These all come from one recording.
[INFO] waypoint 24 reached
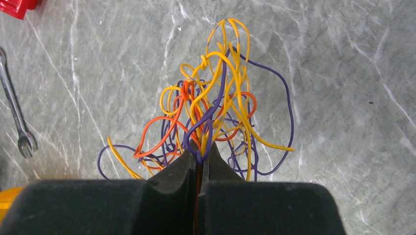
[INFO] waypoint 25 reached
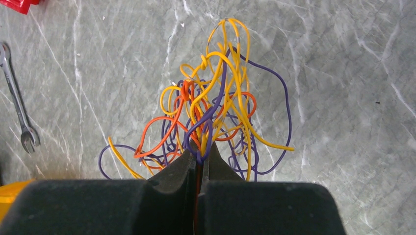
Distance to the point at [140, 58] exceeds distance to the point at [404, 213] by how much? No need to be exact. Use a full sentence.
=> How much farther the point at [140, 58] is than the point at [404, 213] from the camera: 99 millimeters.
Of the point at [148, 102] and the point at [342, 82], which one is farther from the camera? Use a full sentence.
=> Ranking the point at [342, 82] and the point at [148, 102] by depth, the farther comes out as the point at [148, 102].
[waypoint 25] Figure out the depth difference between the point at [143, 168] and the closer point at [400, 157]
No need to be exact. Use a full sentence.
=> The depth of the point at [143, 168] exceeds that of the point at [400, 157] by 123 millimeters.
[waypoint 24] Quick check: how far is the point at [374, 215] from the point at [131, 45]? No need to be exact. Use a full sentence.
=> The distance separating the point at [374, 215] and the point at [131, 45] is roughly 339 millimeters.
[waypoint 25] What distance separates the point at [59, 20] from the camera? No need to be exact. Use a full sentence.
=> The depth of the point at [59, 20] is 344 millimeters.
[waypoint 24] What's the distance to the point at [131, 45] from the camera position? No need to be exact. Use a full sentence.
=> The depth of the point at [131, 45] is 290 millimeters.
